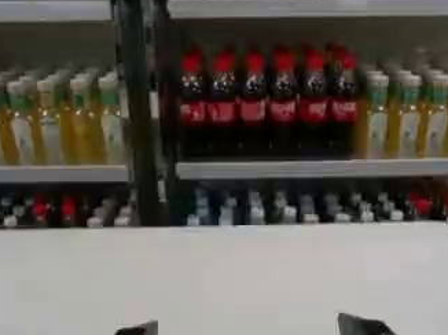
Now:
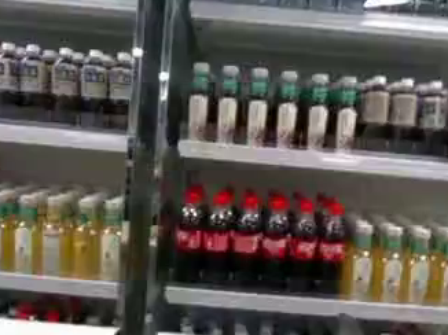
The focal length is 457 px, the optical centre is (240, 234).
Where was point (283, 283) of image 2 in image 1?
[295, 148]
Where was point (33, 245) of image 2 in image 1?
[33, 135]
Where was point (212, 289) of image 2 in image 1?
[223, 161]
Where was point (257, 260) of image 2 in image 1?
[266, 127]
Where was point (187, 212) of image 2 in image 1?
[187, 81]
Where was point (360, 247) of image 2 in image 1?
[374, 102]
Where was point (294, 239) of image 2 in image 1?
[304, 100]
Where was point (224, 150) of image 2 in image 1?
[219, 5]
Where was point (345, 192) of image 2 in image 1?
[357, 37]
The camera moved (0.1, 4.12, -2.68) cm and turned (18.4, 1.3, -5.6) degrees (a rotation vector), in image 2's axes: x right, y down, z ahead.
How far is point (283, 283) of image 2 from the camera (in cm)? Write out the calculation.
In image 1: (295, 148)
Lens distortion: small
With the camera's turn undone = (295, 148) rotated by (-18.4, -1.3, 5.6) degrees = (285, 301)
Disparity in y = 301 - 283 = 18 px
Pixels from centre = 301 - 234 = 67 px
Depth = (focal length * move down - pixels from centre * move ahead) / disparity = (457 * 4.12 - 67 * (-2.68)) / 18 = (1882.84 - (-179.56)) / 18 = 2062.4 / 18 = 114.6 cm
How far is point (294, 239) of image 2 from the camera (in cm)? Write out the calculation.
In image 1: (304, 100)
Lens distortion: small
With the camera's turn undone = (304, 100) rotated by (-18.4, -1.3, 5.6) degrees = (296, 256)
Disparity in y = 256 - 239 = 17 px
Pixels from centre = 256 - 234 = 22 px
Depth = (focal length * move down - pixels from centre * move ahead) / disparity = (457 * 4.12 - 22 * (-2.68)) / 17 = (1882.84 - (-58.96)) / 17 = 1941.8 / 17 = 114.2 cm
